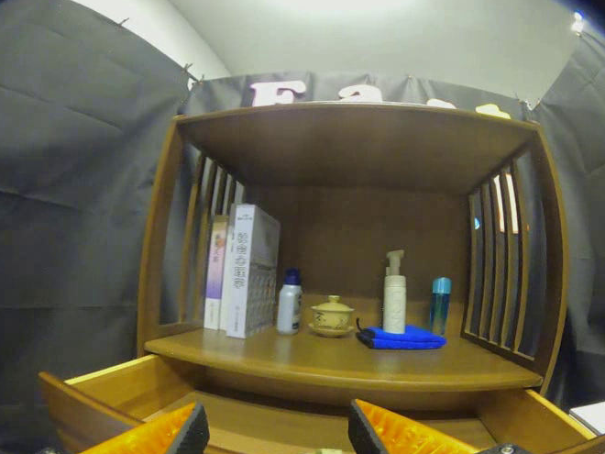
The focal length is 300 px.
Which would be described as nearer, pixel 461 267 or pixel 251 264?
pixel 251 264

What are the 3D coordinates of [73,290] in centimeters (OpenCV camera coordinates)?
(-68.7, 18.5, 69.5)

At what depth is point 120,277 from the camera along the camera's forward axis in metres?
0.851

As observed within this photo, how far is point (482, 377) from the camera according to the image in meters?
0.271

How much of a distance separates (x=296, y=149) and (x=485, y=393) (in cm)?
55.8

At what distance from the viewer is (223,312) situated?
0.492 m

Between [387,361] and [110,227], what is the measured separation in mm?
941

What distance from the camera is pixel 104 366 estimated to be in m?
0.702

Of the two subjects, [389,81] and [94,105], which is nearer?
[94,105]

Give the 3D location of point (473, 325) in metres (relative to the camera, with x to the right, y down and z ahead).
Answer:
(0.368, 0.216, 0.528)

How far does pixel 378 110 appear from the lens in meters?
0.387

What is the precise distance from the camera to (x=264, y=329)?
0.530 meters

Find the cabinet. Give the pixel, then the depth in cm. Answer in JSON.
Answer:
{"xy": [356, 249], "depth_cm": 66.2}

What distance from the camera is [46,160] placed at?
2.121ft

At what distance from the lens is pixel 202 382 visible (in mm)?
413

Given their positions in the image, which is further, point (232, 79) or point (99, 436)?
point (232, 79)

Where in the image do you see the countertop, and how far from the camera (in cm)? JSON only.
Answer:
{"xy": [342, 361], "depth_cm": 34.7}

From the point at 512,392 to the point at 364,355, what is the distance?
23.2cm

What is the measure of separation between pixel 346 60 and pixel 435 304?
2.252 meters
